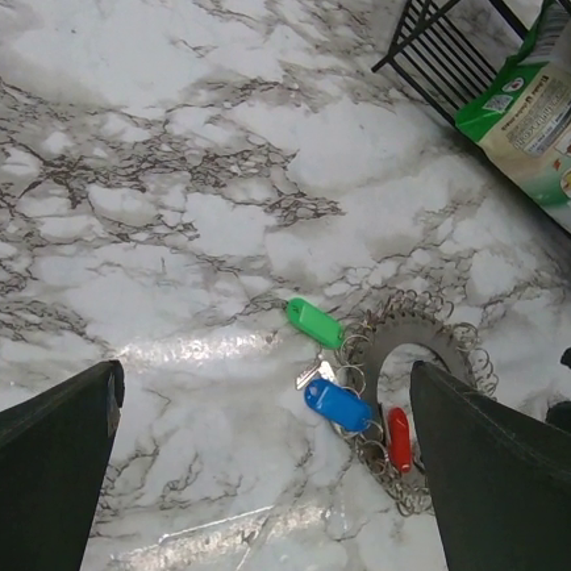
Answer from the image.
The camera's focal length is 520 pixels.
Query: To drag a selection box from the center of the green key seen at (319, 325) to the center of the red key seen at (397, 421) in top-origin pixel coordinates, would the y displacement be negative or positive?
Result: Positive.
Query: Turn the image upside down: which of the red key seen at (397, 421) or the green key seen at (319, 325) would now appear higher?
Result: The red key.
